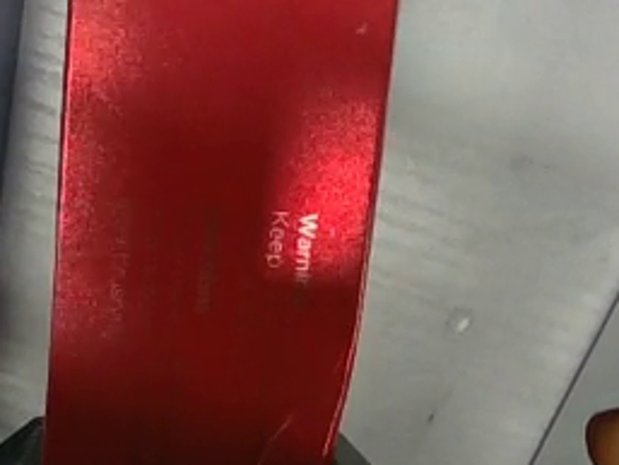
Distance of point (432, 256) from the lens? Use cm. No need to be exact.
Point (432, 256) sits 17 cm from the camera.

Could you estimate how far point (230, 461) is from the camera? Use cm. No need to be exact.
The depth of point (230, 461) is 11 cm.

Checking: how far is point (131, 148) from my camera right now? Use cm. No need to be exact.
Point (131, 148) lies at roughly 11 cm from the camera.

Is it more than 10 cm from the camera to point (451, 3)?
yes

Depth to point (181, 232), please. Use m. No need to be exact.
Measured from the camera, point (181, 232) is 0.11 m away.

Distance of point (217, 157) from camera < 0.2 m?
yes

